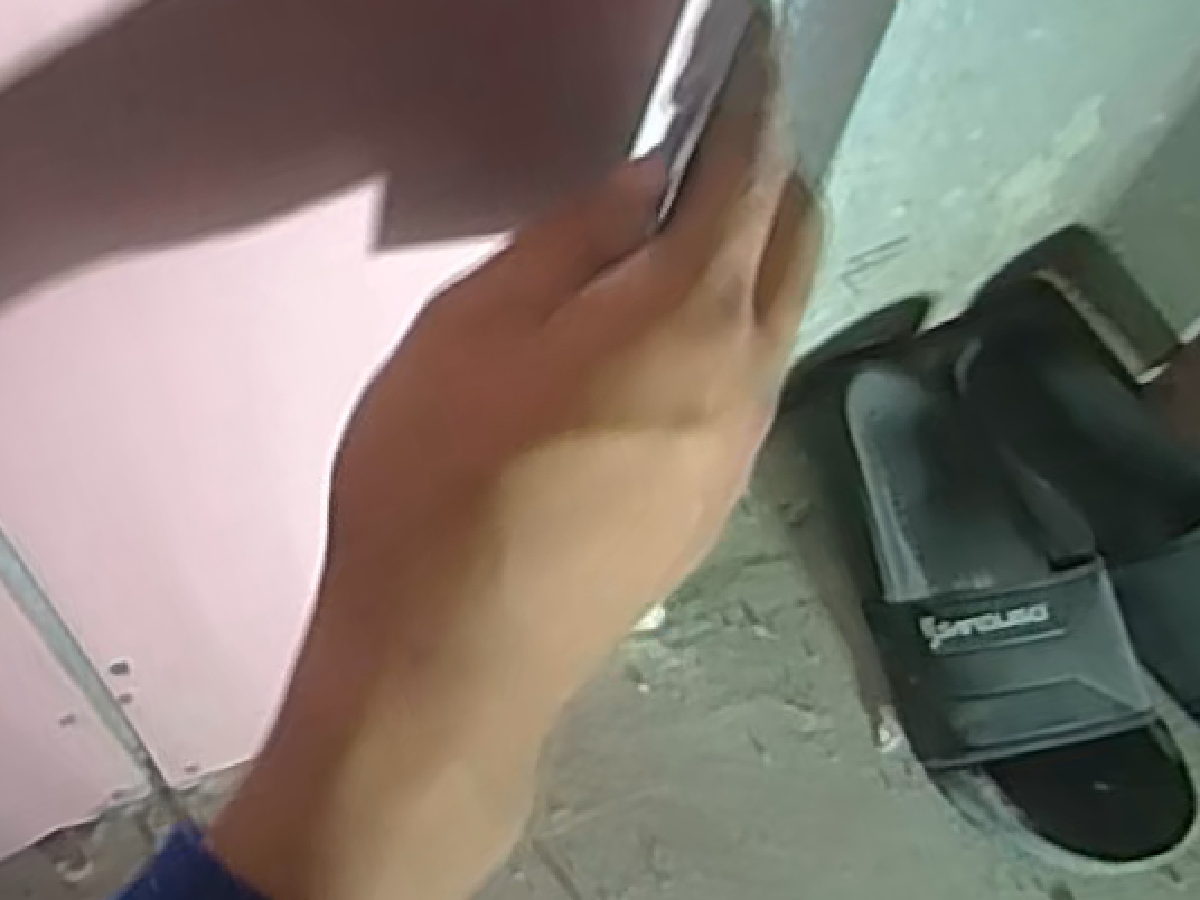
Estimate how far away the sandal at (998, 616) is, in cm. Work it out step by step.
Endpoints: (884, 360), (1092, 865)
Physical size ≈ 26.3 cm
Size in pixels = √((1092 − 884)² + (865 − 360)²) = 546 px
Focal length ≈ 1400 px
Depth = focal length × physical size ÷ size in pixels = 1400 × 26.3 ÷ 546 = 67.4 cm
